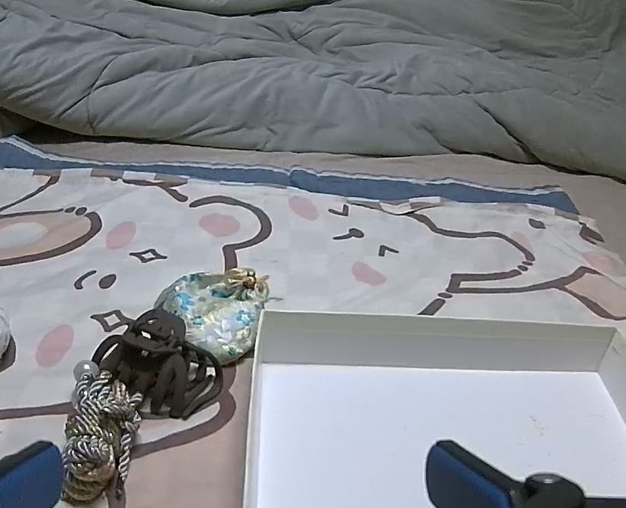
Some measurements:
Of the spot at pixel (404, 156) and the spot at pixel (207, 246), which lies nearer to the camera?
spot at pixel (207, 246)
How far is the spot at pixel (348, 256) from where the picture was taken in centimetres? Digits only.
59.3
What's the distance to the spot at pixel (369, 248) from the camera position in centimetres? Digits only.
61.3
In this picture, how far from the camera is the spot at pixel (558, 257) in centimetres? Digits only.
62.8
